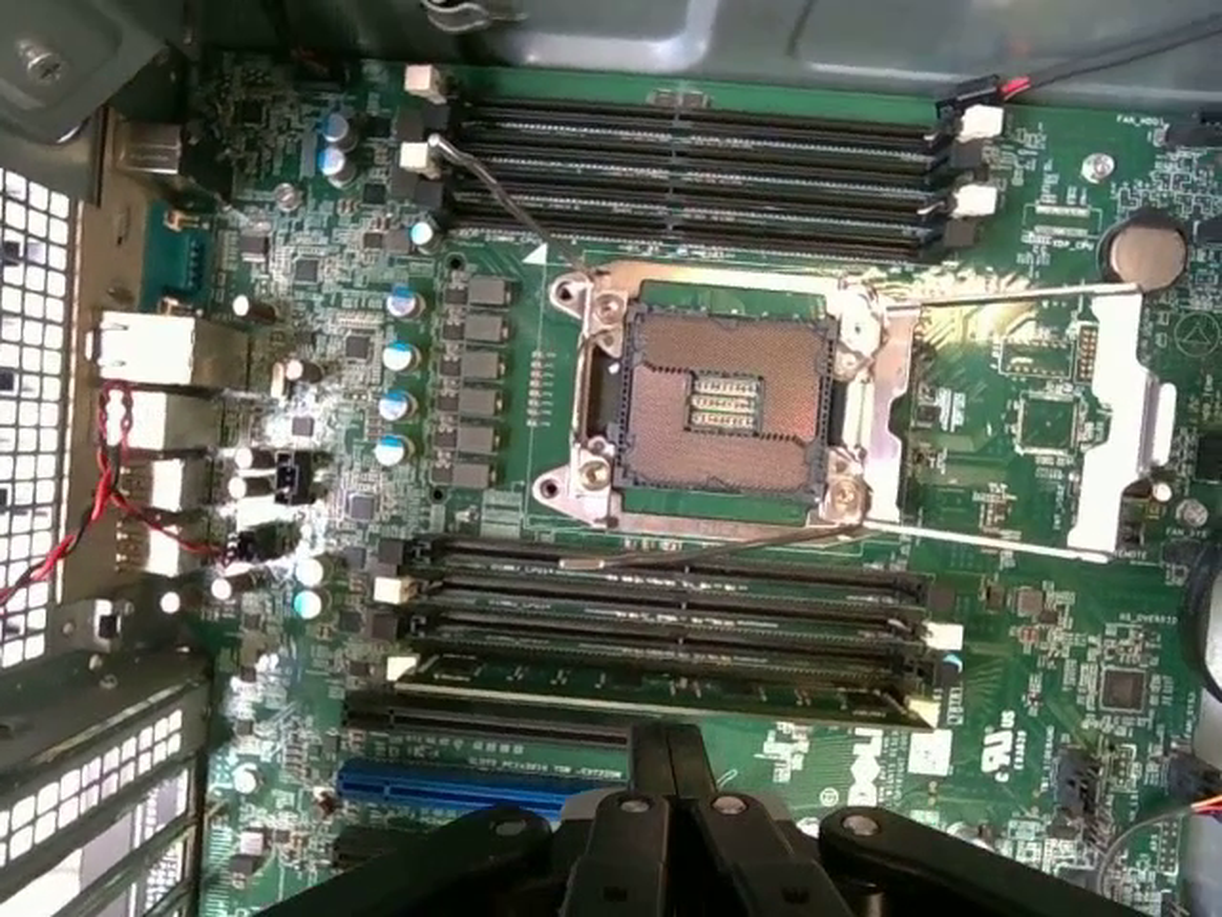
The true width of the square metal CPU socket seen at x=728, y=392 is 58 mm.
